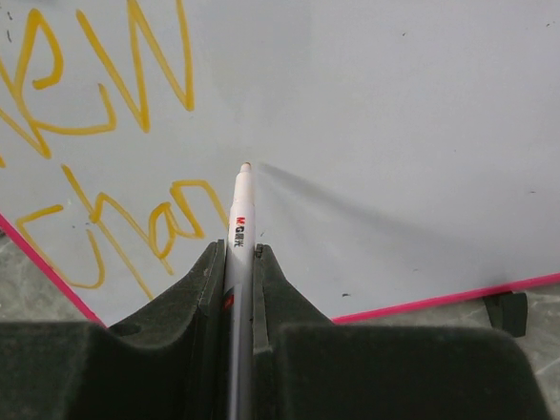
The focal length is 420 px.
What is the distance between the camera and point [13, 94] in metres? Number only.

0.170

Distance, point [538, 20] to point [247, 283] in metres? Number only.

0.149

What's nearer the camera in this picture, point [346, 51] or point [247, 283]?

point [247, 283]

